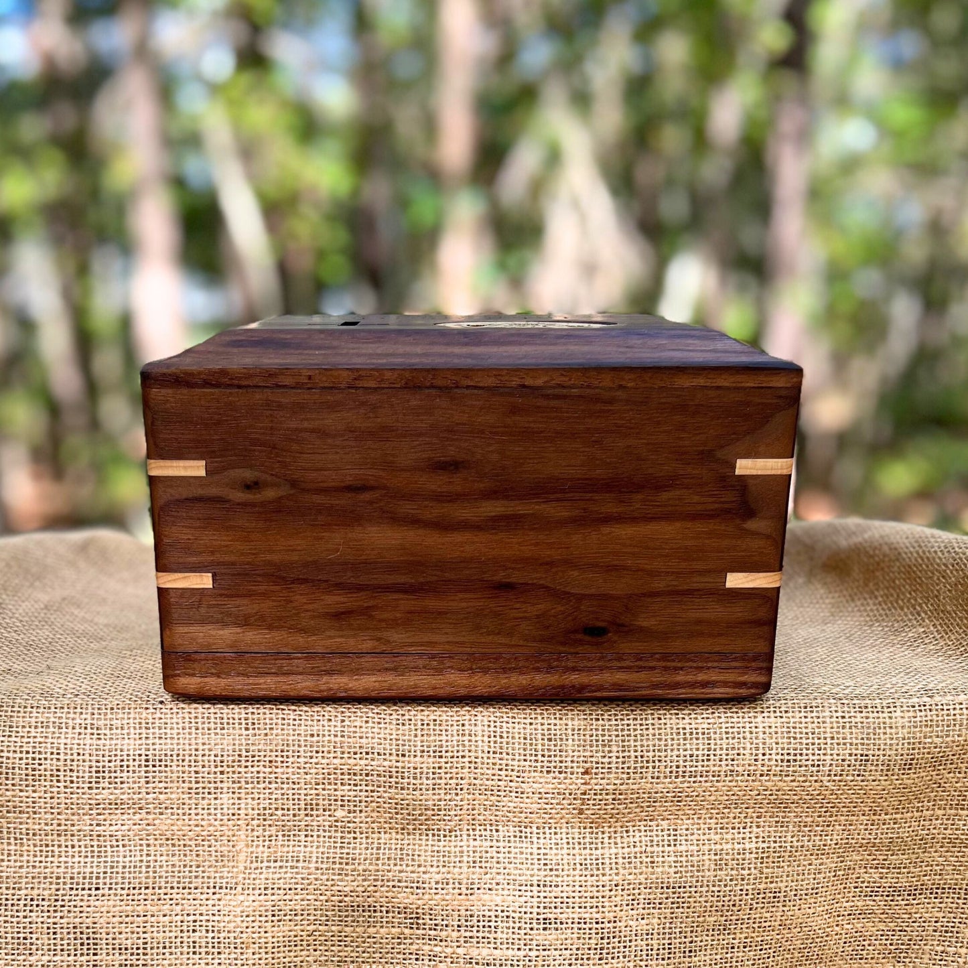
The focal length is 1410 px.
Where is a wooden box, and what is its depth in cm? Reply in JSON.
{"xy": [471, 509], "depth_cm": 37.4}
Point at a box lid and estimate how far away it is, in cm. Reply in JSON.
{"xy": [470, 352], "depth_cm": 38.1}
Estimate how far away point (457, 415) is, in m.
0.37
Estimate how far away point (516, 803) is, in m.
0.39
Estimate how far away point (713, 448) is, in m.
0.37
